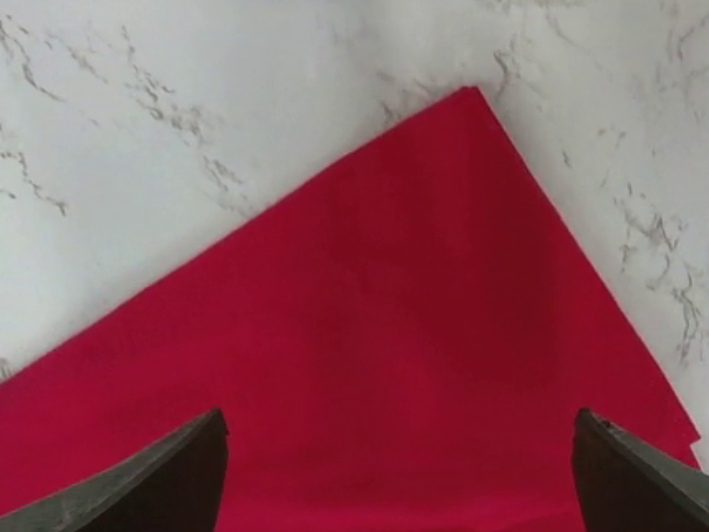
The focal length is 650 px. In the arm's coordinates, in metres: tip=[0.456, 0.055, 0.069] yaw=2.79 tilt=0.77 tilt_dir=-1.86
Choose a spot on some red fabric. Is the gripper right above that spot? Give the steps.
Red fabric: at (400, 338)
Going straight down, the gripper lands at: (408, 391)
Offset right in the image ≈ -0.003 m
Offset up in the image ≈ 0.016 m
Image right, in the arm's axes = (cos(yaw), sin(yaw)) = (cos(2.79), sin(2.79)) = (-0.939, 0.344)
Image up, in the arm's axes = (-sin(yaw), cos(yaw)) = (-0.344, -0.939)
Move = offset right × image right + offset up × image up = -0.003 × (-0.939, 0.344) + 0.016 × (-0.344, -0.939) = (-0.003, -0.016) m
Target = tip + move = (0.456, 0.055) + (-0.003, -0.016) = (0.453, 0.039) m
Length of the move = √((-0.003)² + (-0.016)²) = 0.016 m
Lined up (within 0.02 m)? 0.016 < 0.02, so yes
